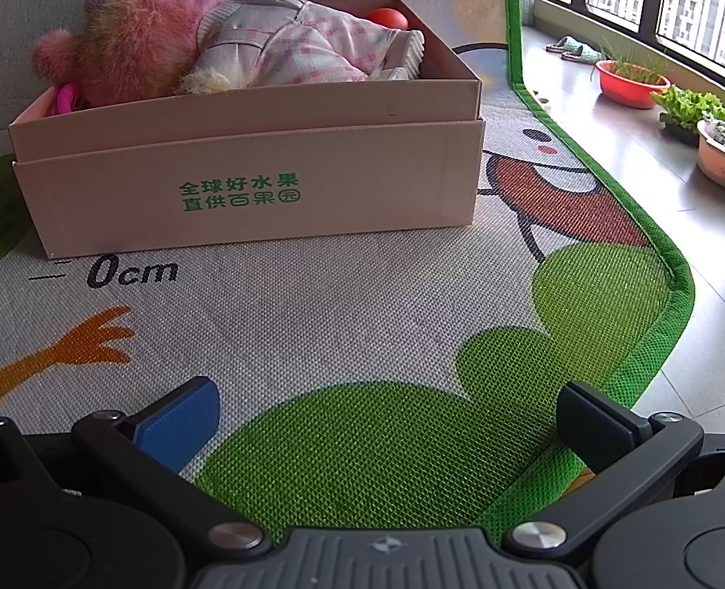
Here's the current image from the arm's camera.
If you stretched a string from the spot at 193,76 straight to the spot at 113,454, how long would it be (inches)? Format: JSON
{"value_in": 4.3}

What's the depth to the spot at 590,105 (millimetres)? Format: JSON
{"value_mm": 1814}

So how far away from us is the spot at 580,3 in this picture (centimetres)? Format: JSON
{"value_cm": 255.8}

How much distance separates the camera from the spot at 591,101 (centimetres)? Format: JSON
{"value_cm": 184.8}

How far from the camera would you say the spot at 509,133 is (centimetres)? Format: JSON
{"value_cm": 28.0}

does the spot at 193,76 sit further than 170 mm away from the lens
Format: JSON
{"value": false}

